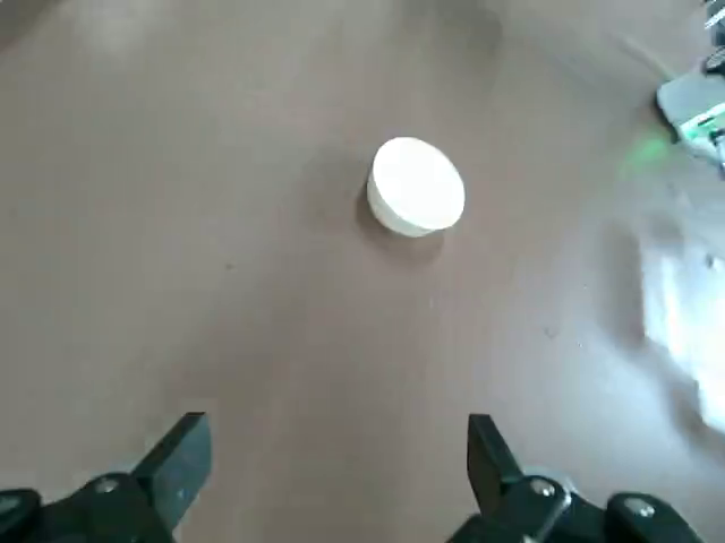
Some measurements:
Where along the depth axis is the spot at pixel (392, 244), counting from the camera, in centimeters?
51 centimeters

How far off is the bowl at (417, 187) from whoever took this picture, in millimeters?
511 millimeters

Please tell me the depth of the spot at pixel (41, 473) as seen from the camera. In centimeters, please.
31 centimeters

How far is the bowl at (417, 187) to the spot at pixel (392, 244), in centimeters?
7 centimeters

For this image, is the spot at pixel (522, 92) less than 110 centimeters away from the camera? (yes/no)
yes

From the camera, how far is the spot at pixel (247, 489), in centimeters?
36 centimeters

